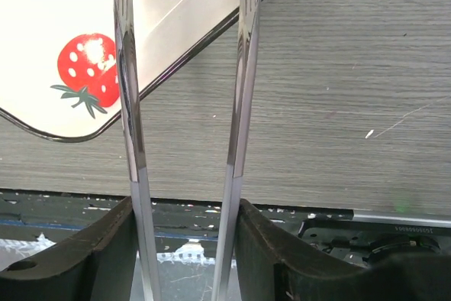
Query: Is 6.5 inches forward too far, in the sense that the gripper's fingertips would go past the strawberry-printed tray near (23, 53)?
Result: Yes
Query: Does the hand show up to the left of the strawberry-printed tray near (23, 53) in the frame?
Result: No
